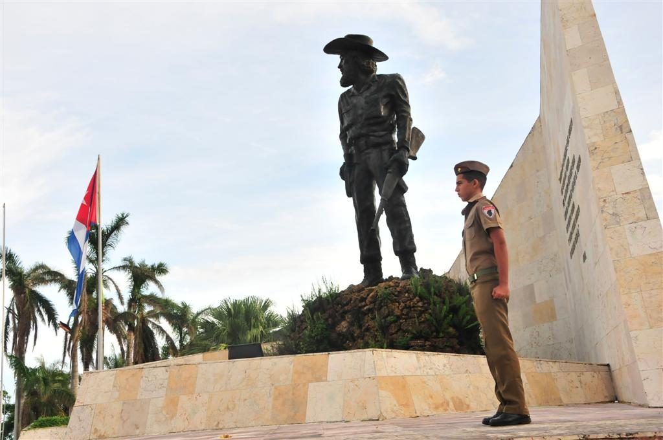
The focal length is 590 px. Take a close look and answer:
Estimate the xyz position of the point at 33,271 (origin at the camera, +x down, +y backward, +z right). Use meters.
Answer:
(2.42, -27.88, -14.00)

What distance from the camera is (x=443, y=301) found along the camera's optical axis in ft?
23.3

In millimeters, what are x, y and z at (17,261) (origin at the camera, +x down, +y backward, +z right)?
(1926, -27312, -14496)

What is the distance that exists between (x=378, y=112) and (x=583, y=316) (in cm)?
462

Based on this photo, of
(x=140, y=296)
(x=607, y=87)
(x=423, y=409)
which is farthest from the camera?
(x=140, y=296)

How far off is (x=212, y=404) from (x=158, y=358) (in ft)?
81.0

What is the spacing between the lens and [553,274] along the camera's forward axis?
11.6 m

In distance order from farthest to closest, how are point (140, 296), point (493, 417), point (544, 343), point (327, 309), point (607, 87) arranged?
point (140, 296), point (544, 343), point (327, 309), point (607, 87), point (493, 417)

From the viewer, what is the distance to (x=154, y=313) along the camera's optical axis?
29031 millimetres

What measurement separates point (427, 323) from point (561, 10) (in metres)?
3.94

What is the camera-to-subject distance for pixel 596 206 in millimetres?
6191

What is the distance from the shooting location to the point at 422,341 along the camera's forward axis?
6793 mm

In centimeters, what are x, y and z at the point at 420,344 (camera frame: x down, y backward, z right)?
(142, -677, 102)

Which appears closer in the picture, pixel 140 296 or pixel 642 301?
pixel 642 301

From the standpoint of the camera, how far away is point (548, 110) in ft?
33.2

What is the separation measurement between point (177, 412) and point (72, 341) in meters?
22.0

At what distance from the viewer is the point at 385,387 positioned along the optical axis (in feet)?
16.7

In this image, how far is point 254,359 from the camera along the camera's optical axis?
5.65 meters

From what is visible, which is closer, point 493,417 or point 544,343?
point 493,417

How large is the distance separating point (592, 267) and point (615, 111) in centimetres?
210

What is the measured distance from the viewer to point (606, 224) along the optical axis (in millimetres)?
5898

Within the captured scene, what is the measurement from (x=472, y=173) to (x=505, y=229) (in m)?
9.43

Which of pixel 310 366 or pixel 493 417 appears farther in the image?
pixel 310 366
